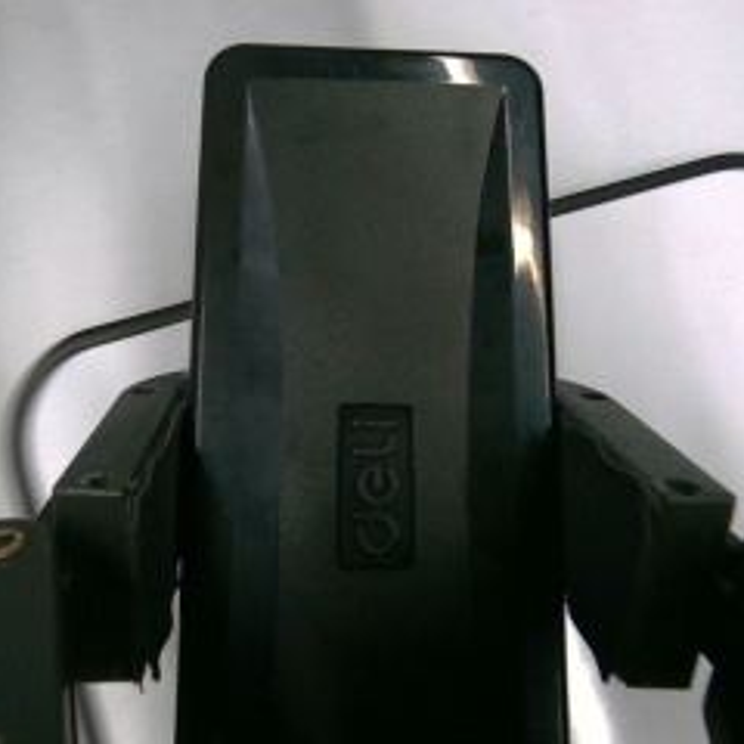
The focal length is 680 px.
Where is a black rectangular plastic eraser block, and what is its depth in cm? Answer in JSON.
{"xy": [370, 550], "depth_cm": 7.7}
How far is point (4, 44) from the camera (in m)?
0.128
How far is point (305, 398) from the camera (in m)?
0.079
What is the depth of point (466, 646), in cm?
7.6
